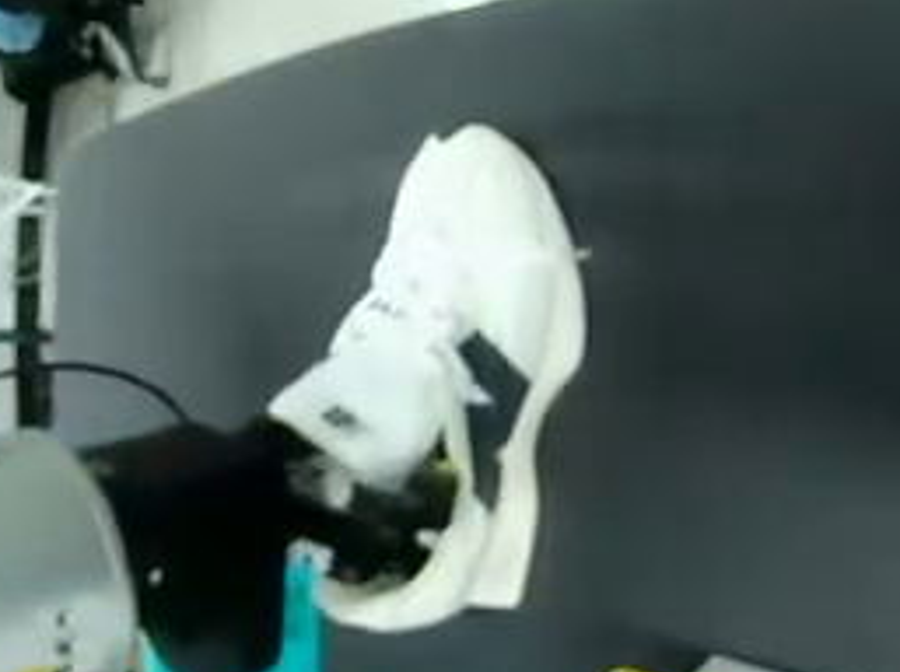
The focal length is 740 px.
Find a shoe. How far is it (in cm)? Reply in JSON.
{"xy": [397, 404], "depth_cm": 36.6}
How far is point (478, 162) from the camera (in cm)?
38.4
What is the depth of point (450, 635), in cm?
48.2
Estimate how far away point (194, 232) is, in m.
0.685
